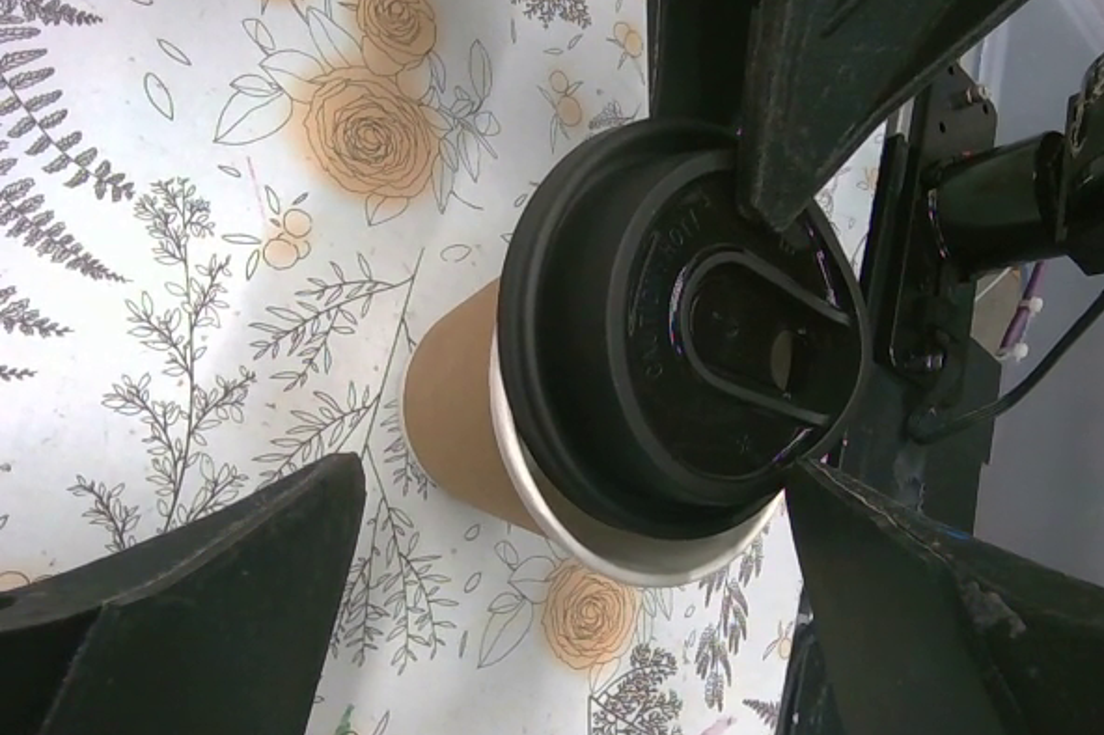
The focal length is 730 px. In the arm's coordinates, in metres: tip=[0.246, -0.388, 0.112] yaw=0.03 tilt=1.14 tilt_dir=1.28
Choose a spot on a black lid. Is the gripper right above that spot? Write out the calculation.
Black lid: pixel (681, 342)
Spot straight below the gripper: (575, 473)
Error right in the picture ≈ 0.006 m
Error up in the picture ≈ 0.023 m
Picture right, in the arm's axes = (cos(yaw), sin(yaw)) = (cos(0.03), sin(0.03)) = (1.000, 0.030)
Picture up, in the arm's axes = (-sin(yaw), cos(yaw)) = (-0.030, 1.000)
Move = error right × picture right + error up × picture up = 0.006 × (1.000, 0.030) + 0.023 × (-0.030, 1.000) = (0.005, 0.023) m
New position = tip + move = (0.246, -0.388) + (0.005, 0.023) = (0.251, -0.365) m
Length of the move = √(0.005² + 0.023²) = 0.024 m
Lined up (within 0.02 m)? 0.024 ≥ 0.02, so no
